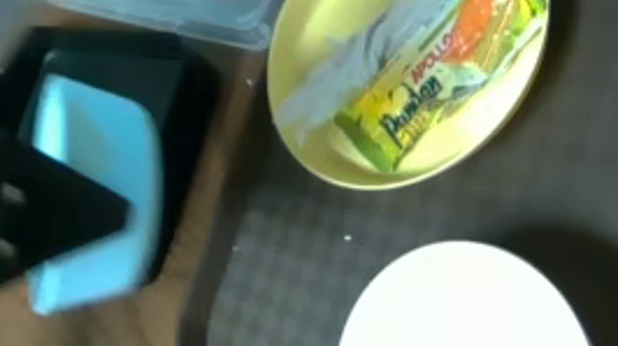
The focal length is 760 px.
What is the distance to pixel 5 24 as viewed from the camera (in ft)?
0.923

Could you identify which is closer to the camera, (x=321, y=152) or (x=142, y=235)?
(x=142, y=235)

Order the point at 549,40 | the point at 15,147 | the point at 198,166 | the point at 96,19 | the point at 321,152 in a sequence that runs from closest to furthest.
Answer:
1. the point at 15,147
2. the point at 549,40
3. the point at 321,152
4. the point at 198,166
5. the point at 96,19

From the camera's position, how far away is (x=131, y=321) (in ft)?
1.734

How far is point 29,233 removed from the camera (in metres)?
0.301

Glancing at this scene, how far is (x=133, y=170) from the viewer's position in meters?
0.348

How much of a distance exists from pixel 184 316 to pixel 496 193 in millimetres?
221

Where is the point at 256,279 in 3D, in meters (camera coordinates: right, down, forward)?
(-0.033, 0.064, 0.469)

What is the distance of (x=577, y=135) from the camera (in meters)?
0.366

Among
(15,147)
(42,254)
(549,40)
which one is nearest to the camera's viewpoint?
(15,147)

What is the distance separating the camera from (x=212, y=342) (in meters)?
0.479

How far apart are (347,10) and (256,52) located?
0.081 metres

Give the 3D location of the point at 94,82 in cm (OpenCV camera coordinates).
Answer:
(-18.5, -7.8, 63.6)

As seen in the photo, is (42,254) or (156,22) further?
(156,22)

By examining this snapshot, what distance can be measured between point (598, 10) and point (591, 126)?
0.061 metres

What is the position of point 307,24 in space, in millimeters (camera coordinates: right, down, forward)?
(-1, -97, 483)

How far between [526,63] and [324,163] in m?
0.127

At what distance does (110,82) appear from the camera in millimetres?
620

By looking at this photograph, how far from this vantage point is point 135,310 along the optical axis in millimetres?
529

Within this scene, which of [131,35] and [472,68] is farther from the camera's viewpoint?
[131,35]

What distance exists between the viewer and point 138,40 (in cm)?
58.9

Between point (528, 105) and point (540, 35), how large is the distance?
1.42 inches

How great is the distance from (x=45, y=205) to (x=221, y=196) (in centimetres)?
20.8
